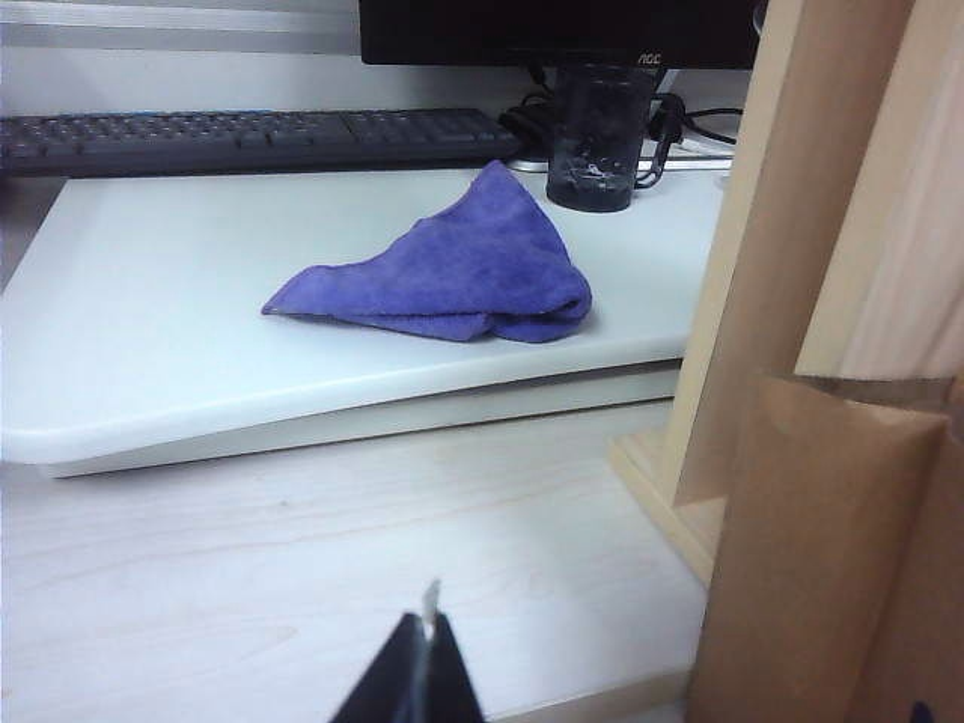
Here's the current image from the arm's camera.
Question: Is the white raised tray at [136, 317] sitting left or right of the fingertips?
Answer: left

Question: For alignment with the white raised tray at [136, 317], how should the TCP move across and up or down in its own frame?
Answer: 18.0 cm left, 7.3 cm down

